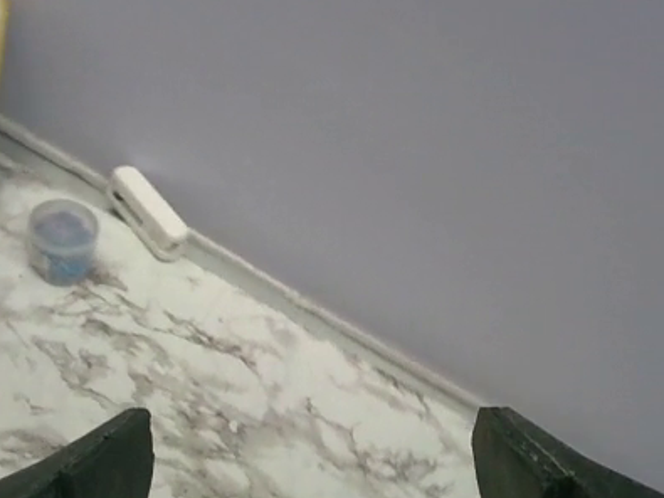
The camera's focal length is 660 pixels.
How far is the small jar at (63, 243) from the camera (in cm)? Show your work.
True size ≈ 7.8 cm
Opposite edges: (63, 199), (63, 285)
Apparent size = 285 - 199 = 86 px
Distance from the camera = focal length × true size / apparent size = 660 × 7.8 / 86 = 59.9 cm
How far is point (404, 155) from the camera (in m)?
0.567
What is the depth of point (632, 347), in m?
0.632
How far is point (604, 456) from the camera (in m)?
0.764
